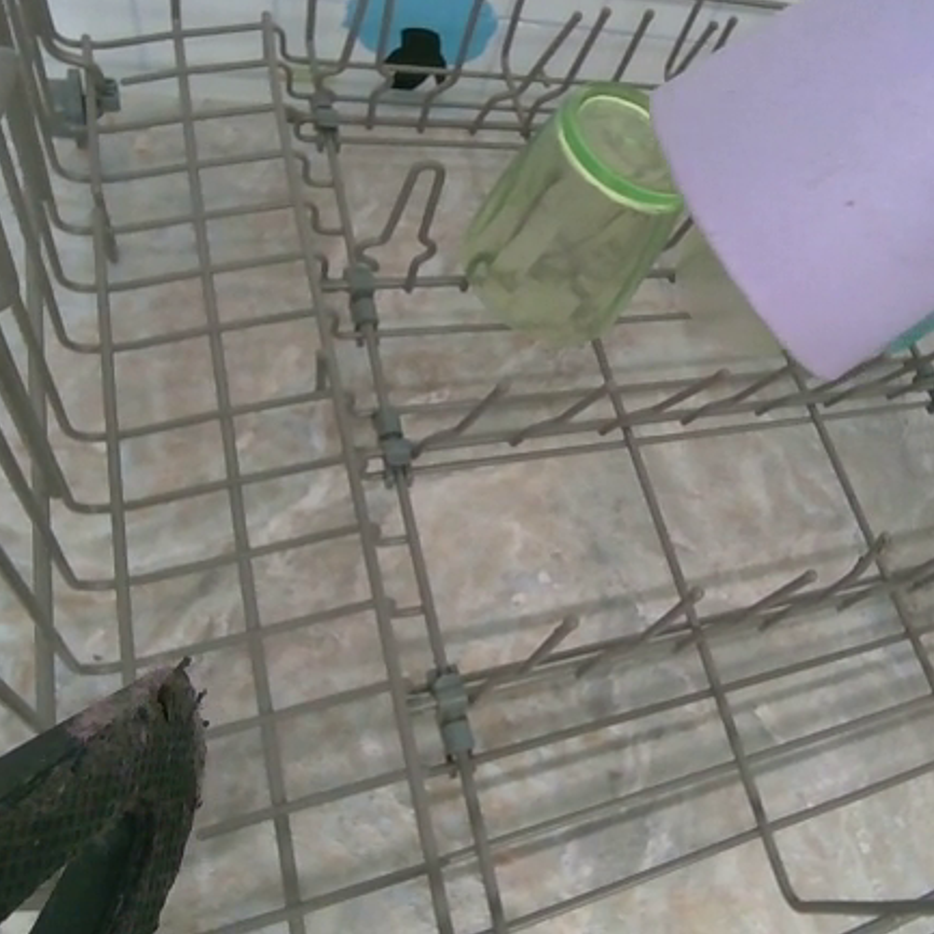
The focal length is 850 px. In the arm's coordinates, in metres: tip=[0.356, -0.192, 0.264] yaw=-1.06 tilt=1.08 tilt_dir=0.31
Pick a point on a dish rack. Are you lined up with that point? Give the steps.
Dish rack: at (643, 628)
Going straight down, the gripper lands at: (355, 879)
Gap right in the picture ~ 0.114 m
Gap up in the picture ~ 0.105 m
Picture right, in the arm's axes = (cos(yaw), sin(yaw)) = (cos(-1.06), sin(-1.06)) = (0.489, -0.872)
Picture up, in the arm's axes = (-sin(yaw), cos(yaw)) = (0.872, 0.489)
Move = gap right * picture right + gap up * picture up = 0.114 * (0.489, -0.872) + 0.105 * (0.872, 0.489) = (0.147, -0.048) m
Goal = tip + move = (0.356, -0.192) + (0.147, -0.048) = (0.503, -0.240) m
Distance to move = sqrt(0.147**2 + (-0.048)**2) = 0.155 m
Lined up (within 0.02 m)? 0.155 >= 0.02, so no
